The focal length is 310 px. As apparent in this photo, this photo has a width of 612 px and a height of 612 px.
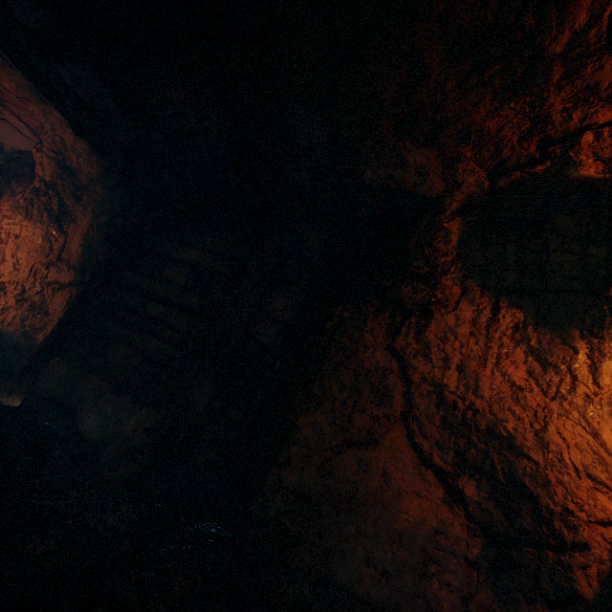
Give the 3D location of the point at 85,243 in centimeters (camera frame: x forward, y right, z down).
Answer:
(552, -398, -113)

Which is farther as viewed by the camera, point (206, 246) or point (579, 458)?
point (206, 246)

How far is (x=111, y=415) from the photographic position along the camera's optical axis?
4355mm

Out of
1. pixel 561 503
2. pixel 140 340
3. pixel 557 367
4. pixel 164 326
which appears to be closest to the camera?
pixel 561 503

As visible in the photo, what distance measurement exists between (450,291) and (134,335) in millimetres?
4445

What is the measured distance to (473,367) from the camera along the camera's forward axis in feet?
11.9

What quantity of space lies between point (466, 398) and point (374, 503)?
1.57 metres

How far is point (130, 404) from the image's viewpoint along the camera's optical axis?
14.2ft

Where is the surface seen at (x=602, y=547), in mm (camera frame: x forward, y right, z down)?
(2885, 2799, 2276)

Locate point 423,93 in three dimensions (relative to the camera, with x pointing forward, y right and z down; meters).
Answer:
(2.87, 1.10, -1.99)

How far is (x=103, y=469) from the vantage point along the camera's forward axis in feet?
11.0

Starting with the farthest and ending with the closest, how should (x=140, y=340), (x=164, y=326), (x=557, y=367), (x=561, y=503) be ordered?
1. (x=164, y=326)
2. (x=140, y=340)
3. (x=557, y=367)
4. (x=561, y=503)

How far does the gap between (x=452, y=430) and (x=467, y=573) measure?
1385mm

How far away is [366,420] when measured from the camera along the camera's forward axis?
12.1 feet

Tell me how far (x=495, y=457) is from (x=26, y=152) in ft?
37.6

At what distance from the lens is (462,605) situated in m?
3.12

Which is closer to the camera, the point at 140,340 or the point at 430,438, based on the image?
the point at 430,438

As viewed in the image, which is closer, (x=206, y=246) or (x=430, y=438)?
(x=430, y=438)

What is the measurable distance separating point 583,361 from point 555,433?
854 millimetres

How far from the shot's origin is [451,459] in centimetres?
346

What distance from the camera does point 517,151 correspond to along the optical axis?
3006 mm

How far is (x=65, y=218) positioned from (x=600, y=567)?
363 inches

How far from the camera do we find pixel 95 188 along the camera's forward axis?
18.5 feet
